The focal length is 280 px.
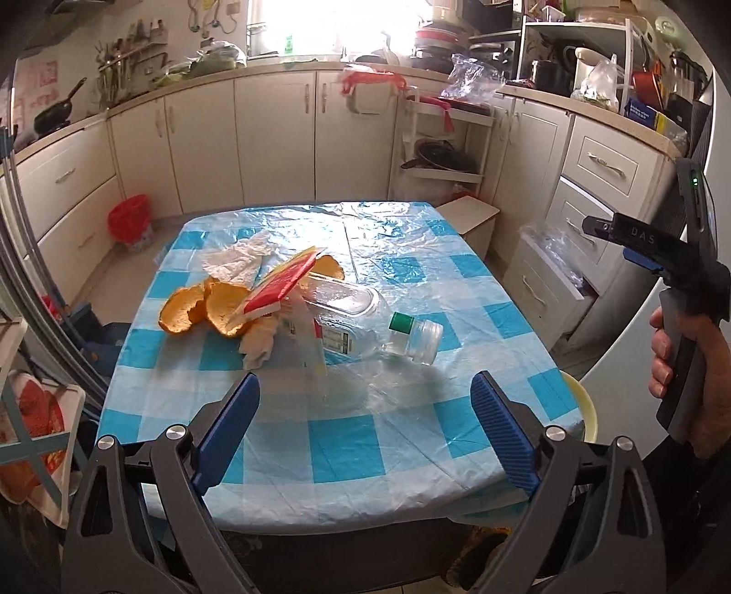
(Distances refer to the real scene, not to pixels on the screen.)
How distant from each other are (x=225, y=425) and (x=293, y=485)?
0.448 feet

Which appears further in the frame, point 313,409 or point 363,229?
point 363,229

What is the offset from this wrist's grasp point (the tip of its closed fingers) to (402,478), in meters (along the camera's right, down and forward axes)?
(0.031, 0.105, 0.053)

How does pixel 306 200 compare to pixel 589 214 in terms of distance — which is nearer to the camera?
pixel 589 214

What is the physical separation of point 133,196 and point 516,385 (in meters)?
1.77

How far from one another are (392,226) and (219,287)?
305 mm

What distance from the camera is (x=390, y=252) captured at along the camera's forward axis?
415 mm

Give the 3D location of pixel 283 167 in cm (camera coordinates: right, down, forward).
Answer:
(-37.9, -62.1, 121.0)

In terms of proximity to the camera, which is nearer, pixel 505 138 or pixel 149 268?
pixel 505 138

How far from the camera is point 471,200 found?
3.476 feet

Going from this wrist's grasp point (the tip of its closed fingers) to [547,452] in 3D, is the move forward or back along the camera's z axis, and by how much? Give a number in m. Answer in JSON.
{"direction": "back", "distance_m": 0.069}

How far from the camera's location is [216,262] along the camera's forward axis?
318mm

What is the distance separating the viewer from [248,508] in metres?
0.15

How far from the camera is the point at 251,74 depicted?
0.86 metres

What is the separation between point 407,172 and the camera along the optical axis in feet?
3.52

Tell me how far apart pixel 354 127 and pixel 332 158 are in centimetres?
18.8

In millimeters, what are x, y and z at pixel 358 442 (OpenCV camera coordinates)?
(-4, 118, 208)

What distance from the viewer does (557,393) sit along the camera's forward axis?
0.23m

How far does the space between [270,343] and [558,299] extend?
75.6 cm

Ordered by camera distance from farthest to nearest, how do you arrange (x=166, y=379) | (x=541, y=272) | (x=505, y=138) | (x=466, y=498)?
1. (x=505, y=138)
2. (x=541, y=272)
3. (x=166, y=379)
4. (x=466, y=498)

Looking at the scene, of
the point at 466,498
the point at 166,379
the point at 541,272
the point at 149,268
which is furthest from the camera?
the point at 149,268

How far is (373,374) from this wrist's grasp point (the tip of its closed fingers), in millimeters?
135

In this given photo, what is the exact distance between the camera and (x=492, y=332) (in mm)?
304

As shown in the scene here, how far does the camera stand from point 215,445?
7.2 cm

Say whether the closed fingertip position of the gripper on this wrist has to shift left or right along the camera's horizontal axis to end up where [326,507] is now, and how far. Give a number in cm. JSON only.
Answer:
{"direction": "left", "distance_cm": 2.6}

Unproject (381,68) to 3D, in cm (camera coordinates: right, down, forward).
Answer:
(7.8, -99.5, 92.6)

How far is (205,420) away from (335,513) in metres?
0.15
